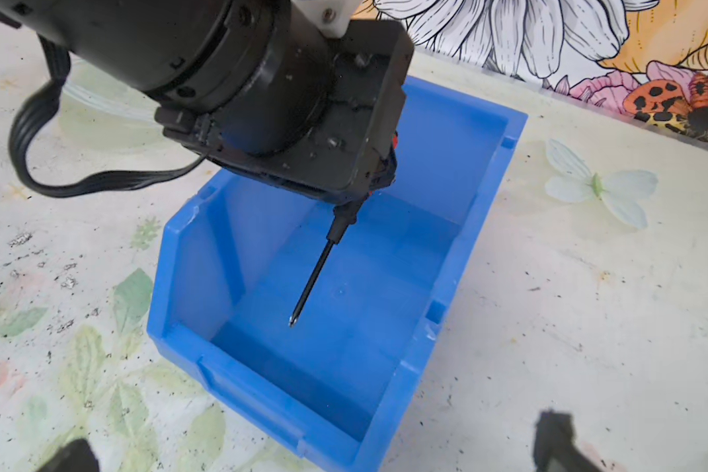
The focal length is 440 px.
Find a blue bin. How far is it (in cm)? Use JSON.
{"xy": [320, 382], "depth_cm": 30.3}
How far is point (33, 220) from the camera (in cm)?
39.5
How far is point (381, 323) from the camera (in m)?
0.33
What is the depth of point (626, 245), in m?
0.38
